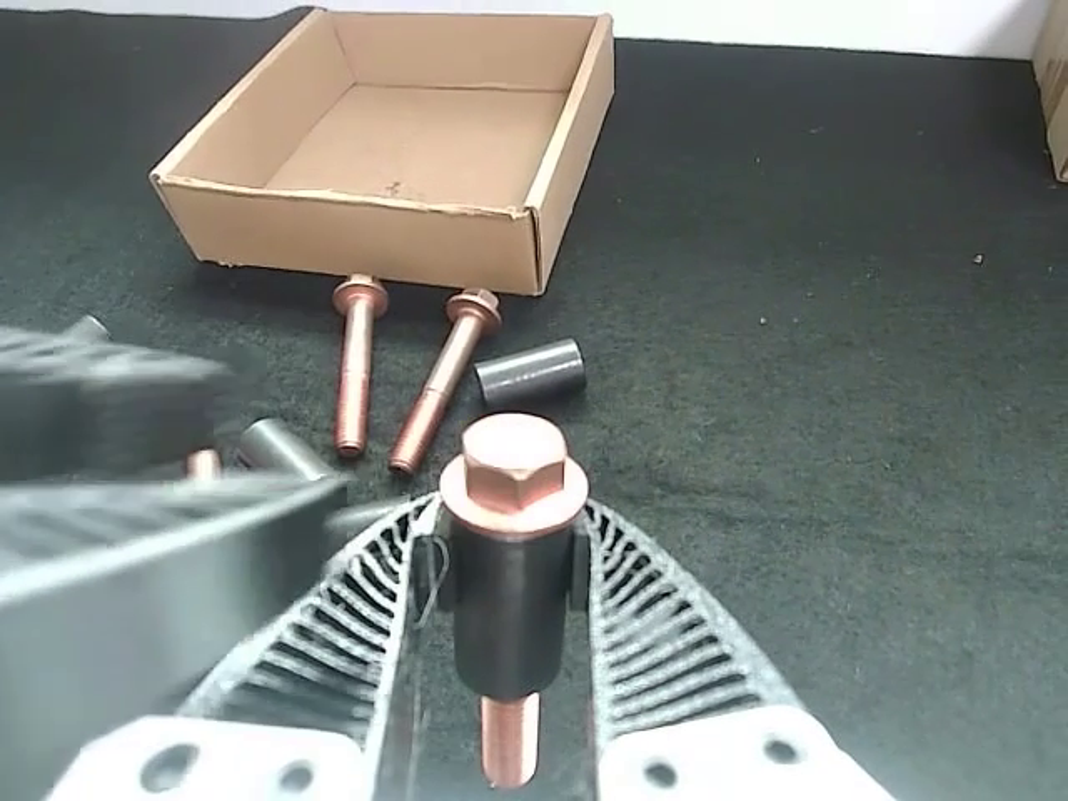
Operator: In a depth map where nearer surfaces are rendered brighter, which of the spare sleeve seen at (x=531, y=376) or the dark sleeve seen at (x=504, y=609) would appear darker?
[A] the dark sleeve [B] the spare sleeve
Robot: B
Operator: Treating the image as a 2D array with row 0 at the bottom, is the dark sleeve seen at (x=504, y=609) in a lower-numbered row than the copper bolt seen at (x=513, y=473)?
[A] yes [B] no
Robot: A
